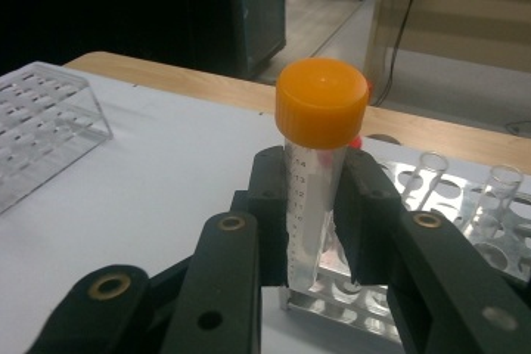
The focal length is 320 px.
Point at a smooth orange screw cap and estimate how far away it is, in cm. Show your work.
Location: (320, 84)
Edge pixels: (319, 148), (323, 58)
Size in pixels = √((323 - 319)² + (148 - 58)²) = 90 px
Physical size ≈ 2.1 cm
Depth = focal length · physical size / size in pixels = 320 · 2.1 / 90 = 7.5 cm
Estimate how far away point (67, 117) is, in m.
0.334
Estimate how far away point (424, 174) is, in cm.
22.1
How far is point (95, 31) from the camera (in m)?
1.339
